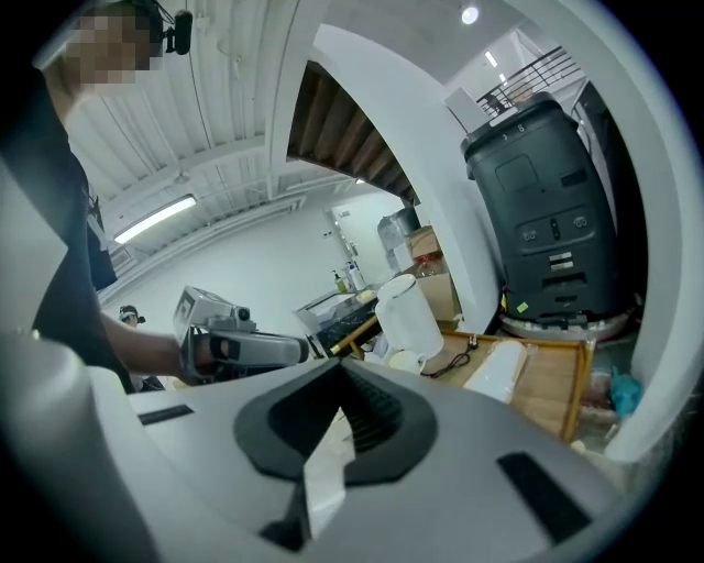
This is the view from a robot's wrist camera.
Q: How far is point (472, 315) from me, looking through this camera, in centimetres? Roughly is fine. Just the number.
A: 75
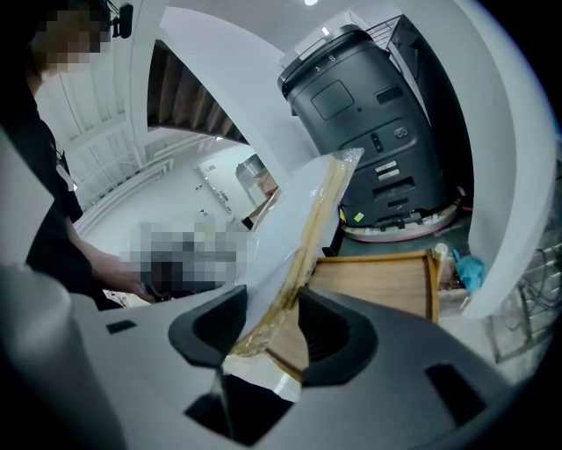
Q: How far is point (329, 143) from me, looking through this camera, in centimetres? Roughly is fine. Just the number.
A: 55
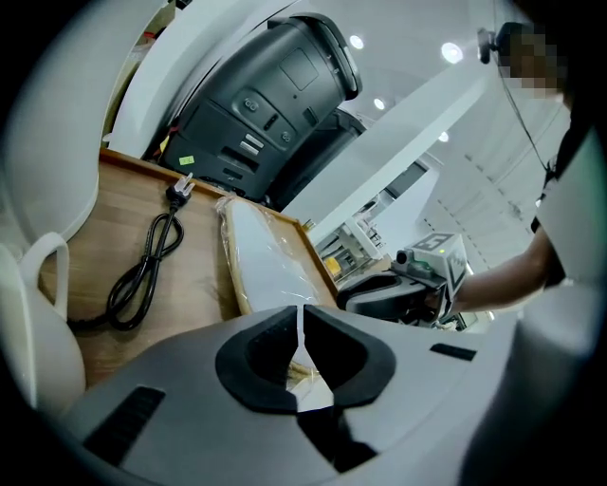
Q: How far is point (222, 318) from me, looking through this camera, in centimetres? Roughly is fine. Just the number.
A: 12
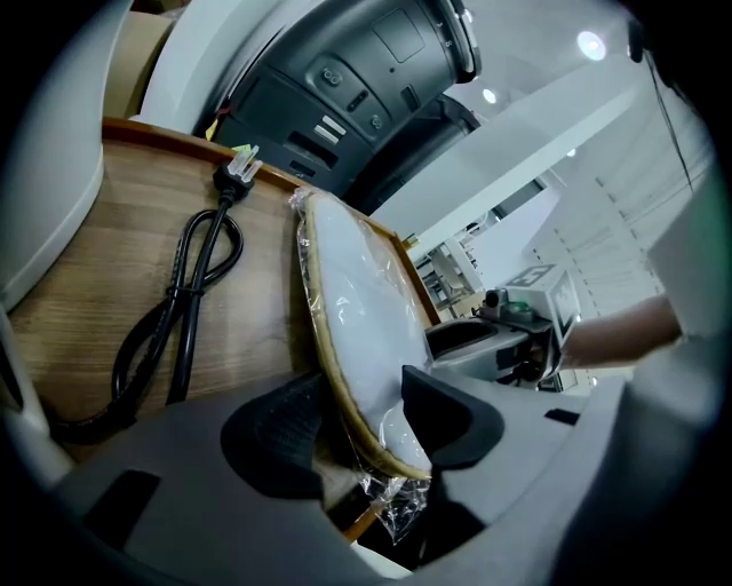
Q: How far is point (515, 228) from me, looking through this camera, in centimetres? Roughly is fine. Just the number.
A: 397
